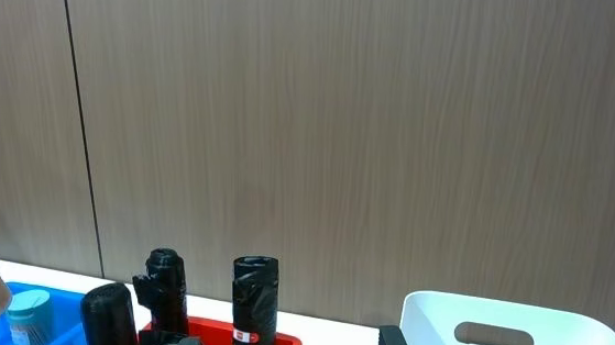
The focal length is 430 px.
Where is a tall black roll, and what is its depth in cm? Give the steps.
Position in the image: (254, 286)
Endpoints: (233, 335), (274, 335)
Size in the image = 274 - 233 = 41 px
True size ~ 4.1 cm
Distance = focal length * true size / size in the image = 430 * 4.1 / 41 = 43.0 cm
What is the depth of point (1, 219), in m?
0.78
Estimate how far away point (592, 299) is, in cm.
51.3
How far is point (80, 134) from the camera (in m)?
0.67
